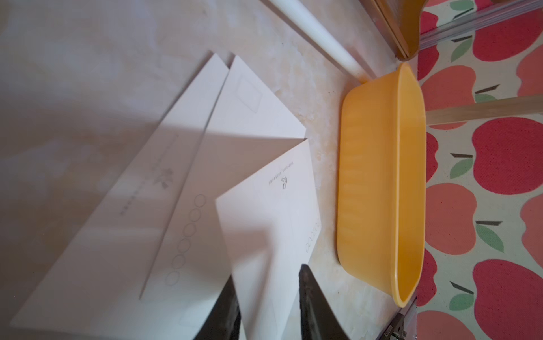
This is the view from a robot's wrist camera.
- distance from pixel column 493, row 17 to pixel column 439, row 248 (centimetres): 62
- distance from pixel column 314, row 229 to pixel column 131, row 180 (centimetres): 15
- distance from pixel column 198, row 70 to pixel column 375, row 65 (centimetres): 33
- pixel column 439, row 248 camera range (centimetres): 55
- measured depth of pixel column 314, row 229 (centimetres): 18
- sensor-to-pixel column 493, row 17 distance (centimetres): 53
